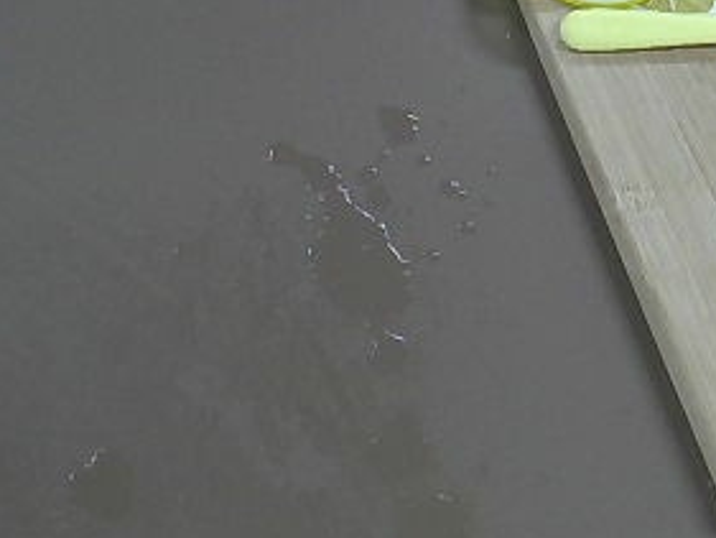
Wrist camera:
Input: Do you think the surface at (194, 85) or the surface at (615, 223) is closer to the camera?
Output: the surface at (615, 223)
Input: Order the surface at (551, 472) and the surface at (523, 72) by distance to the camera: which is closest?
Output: the surface at (551, 472)
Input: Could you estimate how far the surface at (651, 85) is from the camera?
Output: approximately 52.1 cm
